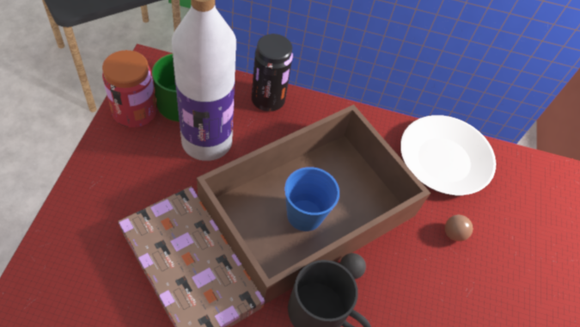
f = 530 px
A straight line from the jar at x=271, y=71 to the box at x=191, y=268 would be 34.6 centimeters long.
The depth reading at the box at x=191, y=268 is 75.9 centimeters.
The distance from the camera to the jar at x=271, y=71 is 88.3 centimeters.
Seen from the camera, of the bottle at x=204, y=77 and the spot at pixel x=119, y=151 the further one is the spot at pixel x=119, y=151.
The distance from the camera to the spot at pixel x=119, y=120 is 90.6 centimeters.
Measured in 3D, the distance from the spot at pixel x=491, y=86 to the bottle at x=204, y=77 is 90.6 centimeters.
